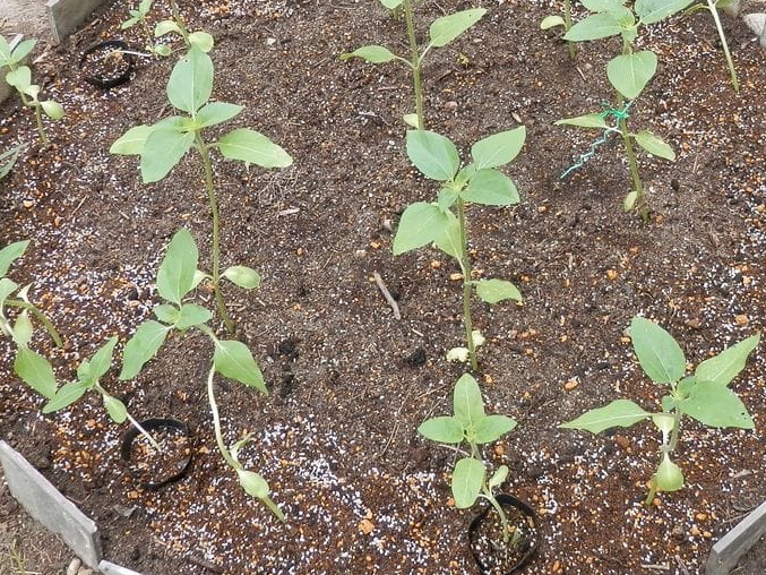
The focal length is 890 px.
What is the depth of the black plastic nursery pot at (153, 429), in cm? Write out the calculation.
Edge pixels: (119, 453), (195, 453)
True size ≈ 19.8 cm
Apparent size = 195 - 119 = 76 px
Depth = focal length × true size / apparent size = 890 × 19.8 / 76 = 231.9 cm
